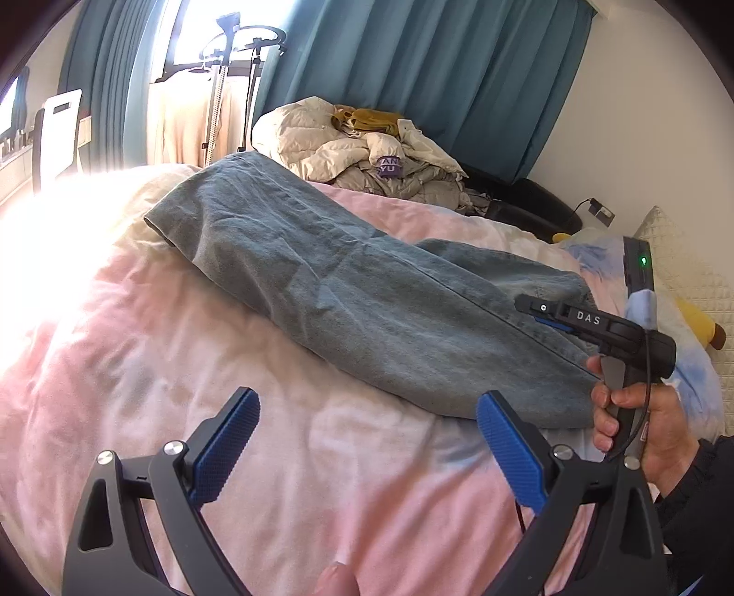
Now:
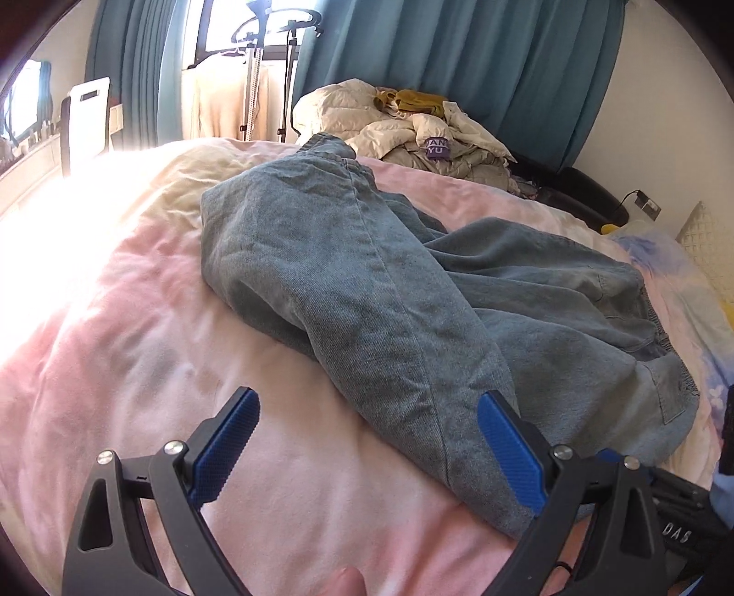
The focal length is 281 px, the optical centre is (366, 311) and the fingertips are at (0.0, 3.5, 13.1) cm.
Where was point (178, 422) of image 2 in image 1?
[158, 428]
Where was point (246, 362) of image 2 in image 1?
[211, 377]
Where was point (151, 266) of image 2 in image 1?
[125, 294]
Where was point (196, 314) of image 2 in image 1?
[167, 337]
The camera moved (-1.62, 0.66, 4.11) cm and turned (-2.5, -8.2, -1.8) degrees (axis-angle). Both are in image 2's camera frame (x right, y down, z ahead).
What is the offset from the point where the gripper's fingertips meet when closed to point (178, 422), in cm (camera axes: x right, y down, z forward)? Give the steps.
Same point in image 1: (158, 428)
Lens distortion: too large to triangulate
Depth by eye ≈ 13.6 cm
Right of the camera ≈ -11.6 cm
Down from the camera ≈ 6.9 cm
From the fingertips = (right, down, depth) - fingertips = (-11.6, 6.9, 13.6) - (0.0, 3.5, 13.1) = (-11.6, 3.4, 0.5) cm
Would closing now pinch that exact spot? no
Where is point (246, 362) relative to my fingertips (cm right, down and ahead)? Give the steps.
Same point in image 1: (211, 377)
Lens distortion: too large to triangulate
Depth by eye ≈ 18.3 cm
Right of the camera ≈ -8.4 cm
Down from the camera ≈ 3.6 cm
From the fingertips = (right, down, depth) - fingertips = (-8.4, 3.6, 18.3) - (0.0, 3.5, 13.1) = (-8.4, 0.1, 5.2) cm
Would closing now pinch that exact spot? no
